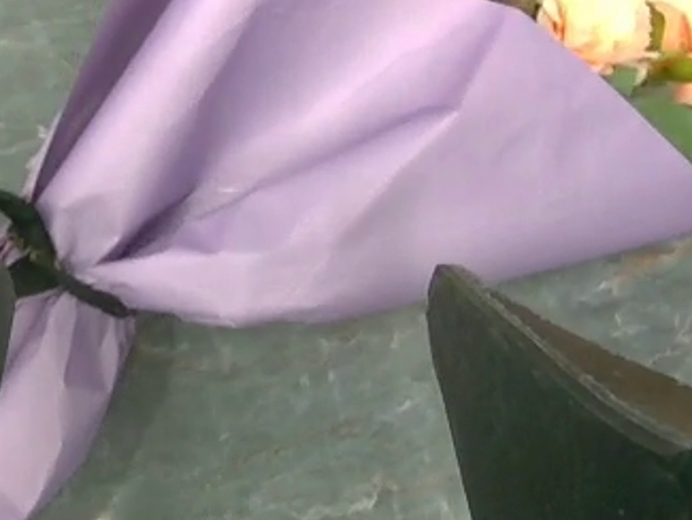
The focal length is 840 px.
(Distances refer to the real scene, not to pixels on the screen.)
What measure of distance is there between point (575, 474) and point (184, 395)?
30.5cm

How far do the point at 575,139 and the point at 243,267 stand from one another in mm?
132

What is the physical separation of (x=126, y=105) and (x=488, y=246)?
0.488 ft

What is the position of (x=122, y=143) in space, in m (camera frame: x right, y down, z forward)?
(-0.087, -0.045, 0.314)

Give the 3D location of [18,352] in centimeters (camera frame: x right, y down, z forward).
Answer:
(-13.1, 3.8, 32.4)

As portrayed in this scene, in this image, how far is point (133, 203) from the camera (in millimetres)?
321

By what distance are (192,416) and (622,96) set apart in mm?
224

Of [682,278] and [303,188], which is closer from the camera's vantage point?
[303,188]

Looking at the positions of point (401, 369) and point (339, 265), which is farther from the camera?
point (401, 369)

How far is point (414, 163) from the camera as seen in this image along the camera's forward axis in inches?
11.91

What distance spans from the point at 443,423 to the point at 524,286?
0.071 metres

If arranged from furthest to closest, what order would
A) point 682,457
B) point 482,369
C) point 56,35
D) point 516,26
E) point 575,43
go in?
1. point 56,35
2. point 575,43
3. point 516,26
4. point 482,369
5. point 682,457

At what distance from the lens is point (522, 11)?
338 mm

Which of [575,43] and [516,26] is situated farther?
[575,43]

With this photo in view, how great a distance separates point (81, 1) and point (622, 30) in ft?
0.923

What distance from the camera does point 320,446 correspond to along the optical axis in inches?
14.77

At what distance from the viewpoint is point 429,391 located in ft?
1.246

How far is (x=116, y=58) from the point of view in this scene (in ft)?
1.038

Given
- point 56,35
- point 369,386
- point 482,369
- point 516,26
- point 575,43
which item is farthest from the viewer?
point 56,35

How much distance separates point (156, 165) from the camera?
319 mm

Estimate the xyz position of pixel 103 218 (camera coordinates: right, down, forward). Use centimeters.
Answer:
(-9.6, -1.6, 32.1)

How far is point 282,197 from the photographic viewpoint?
311mm

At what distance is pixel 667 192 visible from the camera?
345 mm
